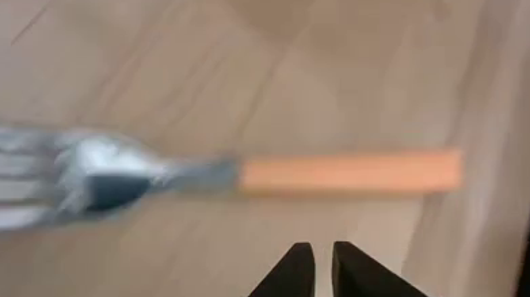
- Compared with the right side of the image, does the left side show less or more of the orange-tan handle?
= less
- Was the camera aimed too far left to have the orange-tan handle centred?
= yes
